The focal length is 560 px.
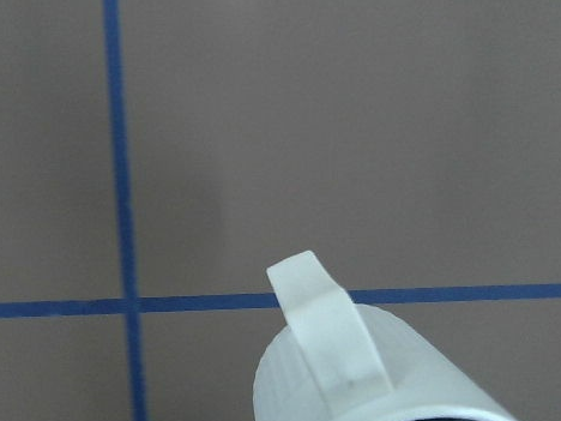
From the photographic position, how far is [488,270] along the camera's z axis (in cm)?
40.2

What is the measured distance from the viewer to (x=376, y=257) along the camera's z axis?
0.392 meters

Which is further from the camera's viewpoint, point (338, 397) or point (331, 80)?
point (331, 80)

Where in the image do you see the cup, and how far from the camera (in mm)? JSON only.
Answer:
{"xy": [363, 394], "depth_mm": 155}

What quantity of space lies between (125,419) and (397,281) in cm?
20.9

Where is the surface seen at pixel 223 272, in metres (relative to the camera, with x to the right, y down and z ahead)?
(-0.039, 0.043, 0.378)

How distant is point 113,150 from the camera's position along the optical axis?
361 mm

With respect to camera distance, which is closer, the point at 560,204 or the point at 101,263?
the point at 101,263

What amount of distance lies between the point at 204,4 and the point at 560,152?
269 millimetres

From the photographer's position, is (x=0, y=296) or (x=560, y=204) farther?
(x=560, y=204)

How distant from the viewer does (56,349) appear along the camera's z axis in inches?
14.11

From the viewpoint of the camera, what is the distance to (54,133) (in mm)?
365

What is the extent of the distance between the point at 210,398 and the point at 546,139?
296mm

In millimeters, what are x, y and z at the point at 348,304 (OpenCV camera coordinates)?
(20, 28, 166)

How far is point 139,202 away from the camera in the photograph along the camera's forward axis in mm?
366

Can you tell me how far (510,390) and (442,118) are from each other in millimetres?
198

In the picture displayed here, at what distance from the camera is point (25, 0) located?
0.364 metres

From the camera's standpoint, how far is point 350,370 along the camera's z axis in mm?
156
